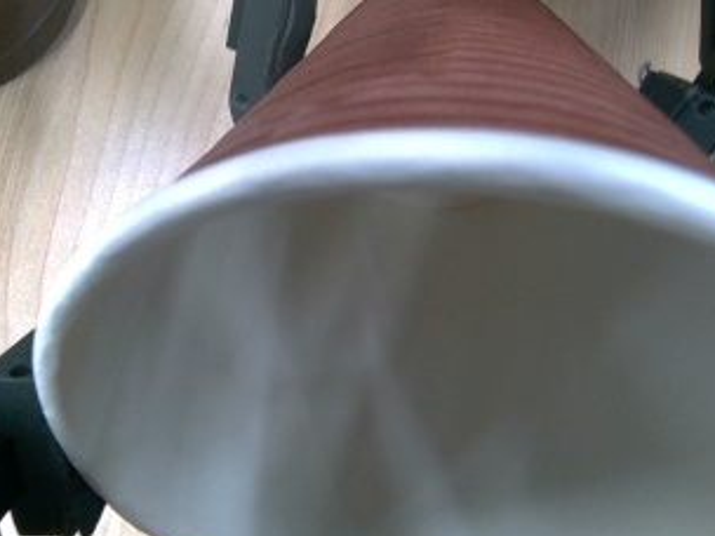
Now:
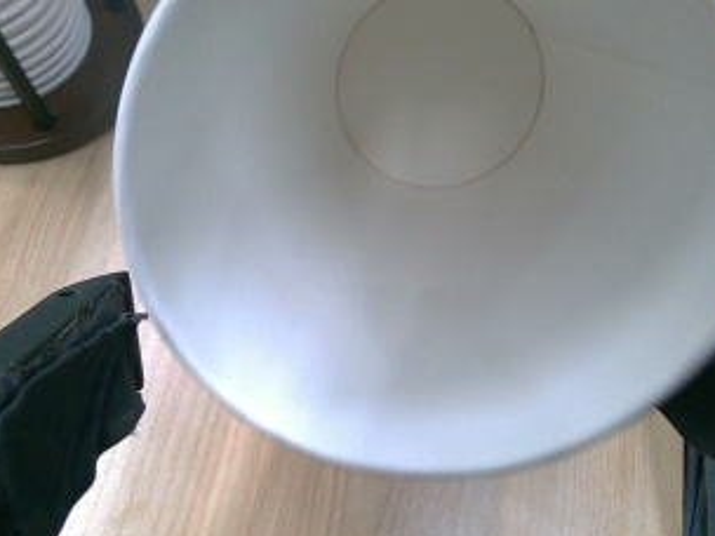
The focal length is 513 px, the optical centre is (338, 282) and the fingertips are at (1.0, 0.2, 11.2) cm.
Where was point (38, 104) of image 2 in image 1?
out of view
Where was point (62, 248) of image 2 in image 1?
[3, 201]
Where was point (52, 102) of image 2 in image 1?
out of view
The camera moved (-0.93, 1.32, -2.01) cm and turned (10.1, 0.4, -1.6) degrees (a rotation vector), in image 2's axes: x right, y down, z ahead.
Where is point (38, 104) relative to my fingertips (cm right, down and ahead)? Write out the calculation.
Match in image 1: out of view, so can't triangulate
Estimated depth ~ 18.6 cm
Right of the camera = (x - centre x) * depth / focal length = (38 - 338) * 18.6 / 513 = -10.9 cm
Down from the camera = (y - centre y) * depth / focal length = (104 - 282) * 18.6 / 513 = -6.5 cm
From the fingertips = (right, down, depth) - fingertips = (-10.9, -6.5, 18.6) - (1.0, 0.2, 11.2) = (-11.9, -6.7, 7.4) cm
Between the fingers? no
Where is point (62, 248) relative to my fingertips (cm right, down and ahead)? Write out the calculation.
Match in image 1: (3, 201)
Lens distortion: small
With the camera's turn undone = (3, 201) rotated by (-10.1, -0.4, 1.6) degrees = (4, 283)
Parallax in x = 4 - 62 = -58 px
Pixels from centre = 4 - 338 = -334 px
Depth = (focal length * move right - pixels from centre * move ahead) / parallax = (513 * (-0.93) - (-334) * (-2.01)) / (-58) = (-477.09 - 671.34) / (-58) = -1148.43 / (-58) = 19.8 cm
Right of the camera = (x - centre x) * depth / focal length = (62 - 338) * 19.8 / 513 = -10.7 cm
Down from the camera = (y - centre y) * depth / focal length = (248 - 282) * 19.8 / 513 = -1.3 cm
From the fingertips = (right, down, depth) - fingertips = (-10.7, -1.3, 19.8) - (1.0, 0.2, 11.2) = (-11.7, -1.5, 8.6) cm
Between the fingers? no
